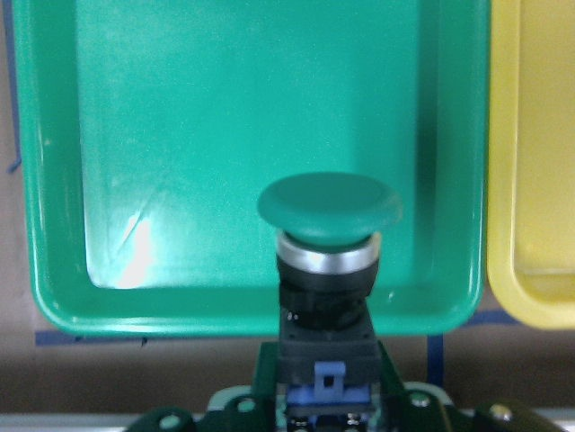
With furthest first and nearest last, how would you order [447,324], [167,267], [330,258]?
[167,267] → [447,324] → [330,258]

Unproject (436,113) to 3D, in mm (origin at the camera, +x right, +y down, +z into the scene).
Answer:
(83, -58, 241)

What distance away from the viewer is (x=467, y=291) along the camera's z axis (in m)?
0.230

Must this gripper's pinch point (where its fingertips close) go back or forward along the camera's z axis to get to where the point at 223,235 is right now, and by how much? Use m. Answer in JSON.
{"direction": "forward", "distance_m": 0.091}

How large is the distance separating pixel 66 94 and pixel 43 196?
6.0cm

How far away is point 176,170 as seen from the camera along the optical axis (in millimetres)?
247

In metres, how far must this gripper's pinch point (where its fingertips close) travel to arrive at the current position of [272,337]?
0.099

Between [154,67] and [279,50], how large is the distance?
0.074 m

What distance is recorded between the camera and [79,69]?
9.52 inches

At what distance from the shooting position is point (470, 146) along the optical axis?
0.726 ft

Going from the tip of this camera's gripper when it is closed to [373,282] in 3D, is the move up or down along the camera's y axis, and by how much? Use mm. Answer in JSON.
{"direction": "up", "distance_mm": 39}

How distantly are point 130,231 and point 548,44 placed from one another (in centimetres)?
26.7

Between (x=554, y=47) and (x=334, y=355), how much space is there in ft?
0.741

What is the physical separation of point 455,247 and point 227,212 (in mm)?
133

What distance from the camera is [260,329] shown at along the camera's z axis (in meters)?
0.229

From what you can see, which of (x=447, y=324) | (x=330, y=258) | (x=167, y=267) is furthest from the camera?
(x=167, y=267)

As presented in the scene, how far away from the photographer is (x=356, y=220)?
11.5 cm

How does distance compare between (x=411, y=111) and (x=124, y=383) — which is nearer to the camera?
(x=411, y=111)

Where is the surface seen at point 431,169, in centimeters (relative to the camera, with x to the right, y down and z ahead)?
(8.2, -2.6, 24.5)

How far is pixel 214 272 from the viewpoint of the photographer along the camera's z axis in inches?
9.95

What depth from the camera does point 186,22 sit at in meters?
0.239

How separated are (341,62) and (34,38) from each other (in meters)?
0.167

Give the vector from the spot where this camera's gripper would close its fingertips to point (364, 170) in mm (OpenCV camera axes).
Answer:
(31, -85, 86)

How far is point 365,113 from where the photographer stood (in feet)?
0.794

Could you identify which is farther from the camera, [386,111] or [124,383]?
[124,383]

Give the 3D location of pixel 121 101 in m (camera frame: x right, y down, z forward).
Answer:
(-0.100, -0.066, 0.244)
